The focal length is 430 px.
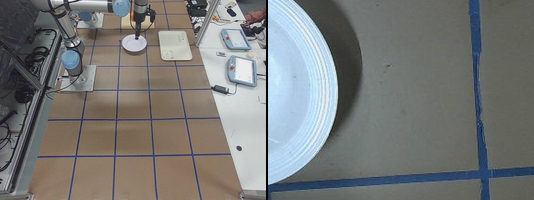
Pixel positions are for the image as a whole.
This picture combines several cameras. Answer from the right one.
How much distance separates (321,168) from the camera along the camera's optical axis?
0.498 m

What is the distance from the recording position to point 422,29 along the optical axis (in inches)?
16.97

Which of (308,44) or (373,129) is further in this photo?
(373,129)

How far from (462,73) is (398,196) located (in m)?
0.159

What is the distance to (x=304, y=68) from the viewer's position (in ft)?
1.440

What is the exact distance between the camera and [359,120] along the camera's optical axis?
472 millimetres

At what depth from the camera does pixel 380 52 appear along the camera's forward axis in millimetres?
445

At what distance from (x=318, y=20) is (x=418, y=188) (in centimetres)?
21.2

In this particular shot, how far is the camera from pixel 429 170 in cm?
48.0

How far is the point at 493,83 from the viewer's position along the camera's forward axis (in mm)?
438

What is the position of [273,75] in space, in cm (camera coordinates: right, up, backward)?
(-12.8, 2.6, -46.1)

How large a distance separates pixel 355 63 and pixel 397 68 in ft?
0.145

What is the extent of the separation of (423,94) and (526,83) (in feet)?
0.359

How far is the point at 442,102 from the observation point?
0.453m

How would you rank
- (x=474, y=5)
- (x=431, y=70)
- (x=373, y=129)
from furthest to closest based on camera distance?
(x=373, y=129)
(x=431, y=70)
(x=474, y=5)

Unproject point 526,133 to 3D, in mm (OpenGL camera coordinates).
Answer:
(134, -37, -450)

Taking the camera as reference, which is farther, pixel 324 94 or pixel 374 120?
pixel 374 120

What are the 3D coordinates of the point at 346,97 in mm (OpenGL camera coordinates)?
(-56, 3, -466)

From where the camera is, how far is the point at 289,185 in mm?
510

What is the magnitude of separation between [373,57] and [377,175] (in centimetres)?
13.3

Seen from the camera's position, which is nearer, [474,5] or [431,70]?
[474,5]

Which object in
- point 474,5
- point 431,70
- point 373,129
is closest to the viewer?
point 474,5

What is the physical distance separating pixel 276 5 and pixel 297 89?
8.8 centimetres
